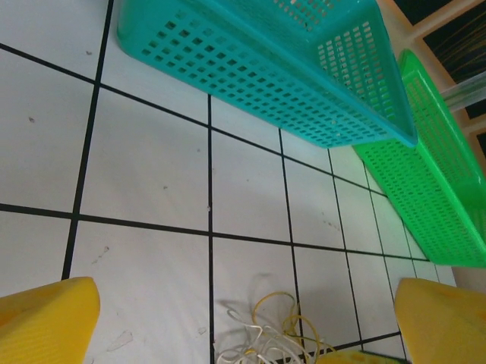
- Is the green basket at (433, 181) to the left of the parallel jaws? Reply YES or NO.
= NO
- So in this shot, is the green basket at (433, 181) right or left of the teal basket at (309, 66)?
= right
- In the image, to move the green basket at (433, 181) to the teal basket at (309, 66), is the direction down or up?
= up
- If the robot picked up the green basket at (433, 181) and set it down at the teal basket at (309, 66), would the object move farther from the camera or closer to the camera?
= closer
